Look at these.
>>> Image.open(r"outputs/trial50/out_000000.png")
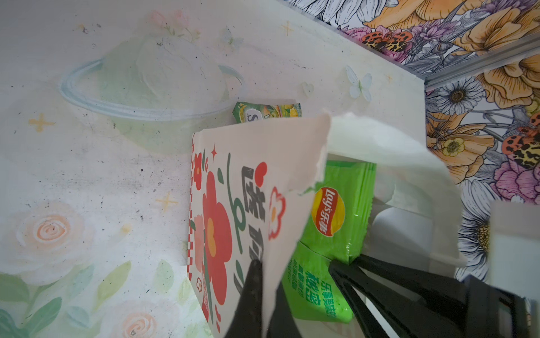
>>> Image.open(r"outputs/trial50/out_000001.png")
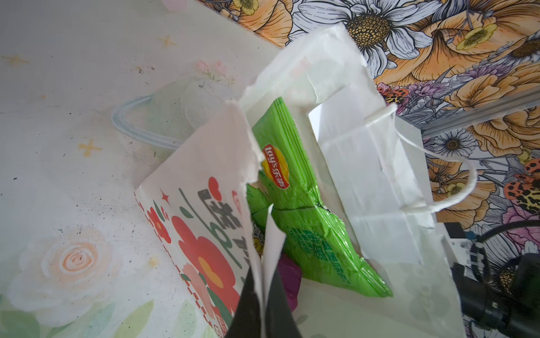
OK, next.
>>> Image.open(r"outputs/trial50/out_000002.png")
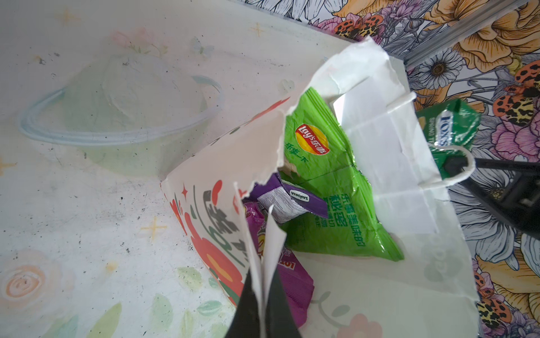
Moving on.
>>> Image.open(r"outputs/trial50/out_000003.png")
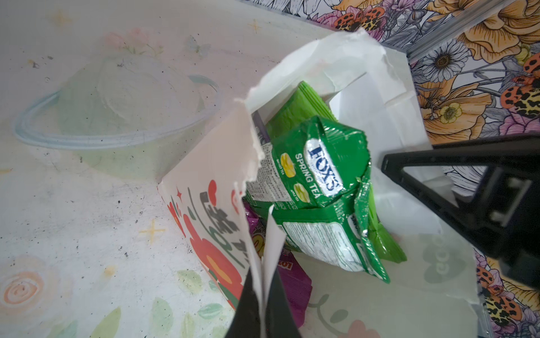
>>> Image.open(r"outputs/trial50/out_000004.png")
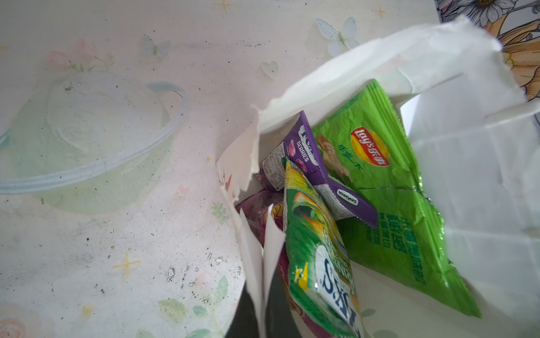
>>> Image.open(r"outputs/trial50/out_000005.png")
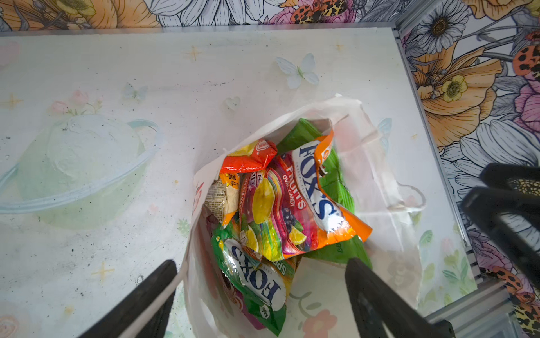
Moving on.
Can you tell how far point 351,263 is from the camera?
Looks like 3.7 inches.

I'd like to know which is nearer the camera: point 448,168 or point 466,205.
It looks like point 466,205 is nearer.

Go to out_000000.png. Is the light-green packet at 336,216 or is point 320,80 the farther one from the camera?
Point 320,80, I'd say.

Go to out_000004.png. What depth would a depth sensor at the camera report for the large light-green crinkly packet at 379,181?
Somewhere near 6.2 inches.

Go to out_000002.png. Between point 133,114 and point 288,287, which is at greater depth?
Point 133,114 sits farther back.

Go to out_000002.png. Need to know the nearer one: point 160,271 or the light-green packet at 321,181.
The light-green packet at 321,181, it seems.

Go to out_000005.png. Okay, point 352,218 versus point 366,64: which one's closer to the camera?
Point 352,218, by the look of it.

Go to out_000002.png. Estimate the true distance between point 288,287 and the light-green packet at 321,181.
About 4.2 inches apart.

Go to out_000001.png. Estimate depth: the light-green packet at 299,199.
Roughly 6.3 inches from the viewpoint.

